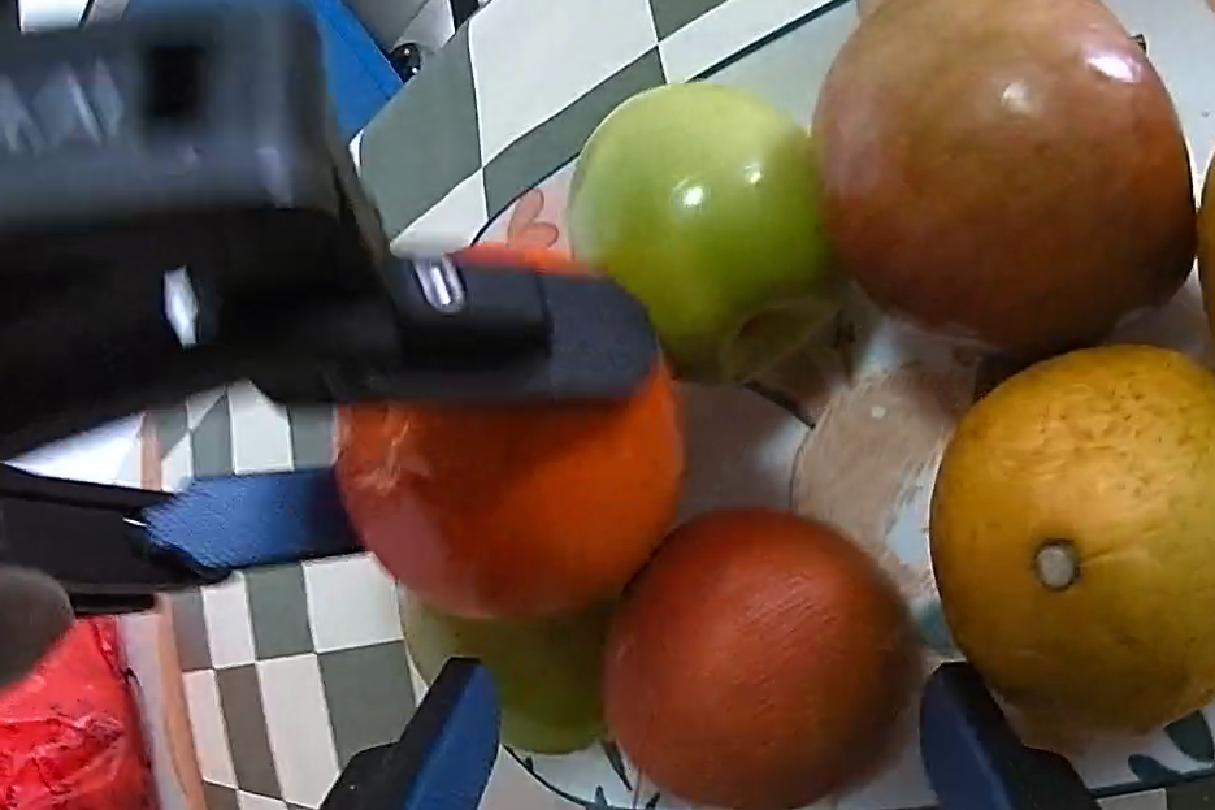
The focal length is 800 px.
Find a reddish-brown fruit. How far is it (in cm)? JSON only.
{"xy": [759, 654], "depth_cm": 11.3}
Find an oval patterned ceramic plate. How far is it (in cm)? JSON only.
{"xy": [838, 437], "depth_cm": 16.7}
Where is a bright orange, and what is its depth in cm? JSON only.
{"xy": [485, 507], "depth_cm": 10.9}
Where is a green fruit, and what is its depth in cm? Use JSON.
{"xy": [694, 196], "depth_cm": 12.9}
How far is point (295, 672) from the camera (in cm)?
33.4
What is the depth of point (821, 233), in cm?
13.1
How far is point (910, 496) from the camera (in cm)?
15.7
